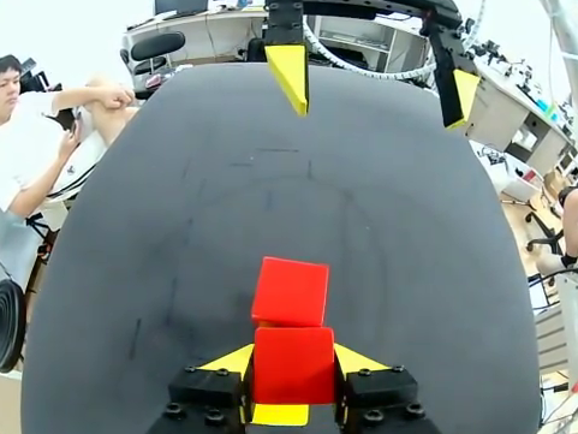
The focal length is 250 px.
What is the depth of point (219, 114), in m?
0.369
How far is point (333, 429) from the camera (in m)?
0.176
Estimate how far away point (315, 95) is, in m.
0.416
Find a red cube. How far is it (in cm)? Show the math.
Pixel: (290, 295)
Edges: (256, 290), (324, 298)
Span in pixels = sqrt((324 - 256)^2 + (298 - 290)^2) = 68 px
Real span: about 3.1 cm
Depth = focal length * real span / span in pixels = 250 * 3.1 / 68 = 11.4 cm
